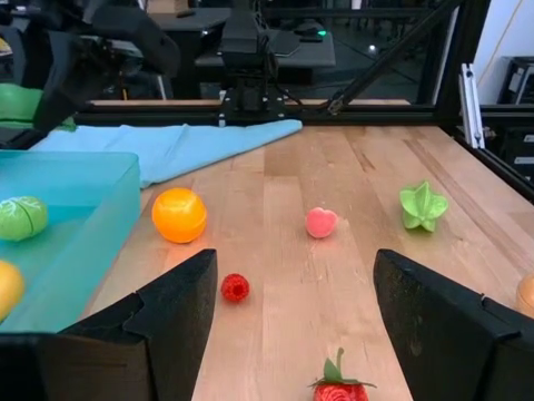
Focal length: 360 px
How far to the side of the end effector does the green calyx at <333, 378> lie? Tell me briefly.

Looks like 0.030m to the right.

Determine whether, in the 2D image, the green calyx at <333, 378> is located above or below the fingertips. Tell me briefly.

The green calyx at <333, 378> appears below the fingertips in the 2D image.

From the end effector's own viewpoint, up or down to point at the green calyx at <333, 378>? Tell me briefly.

Direction: down.

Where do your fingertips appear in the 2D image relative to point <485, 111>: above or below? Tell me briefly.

In the 2D image, the fingertips are below point <485, 111>.

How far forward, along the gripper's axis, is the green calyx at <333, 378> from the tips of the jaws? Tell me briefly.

0.072m ahead.

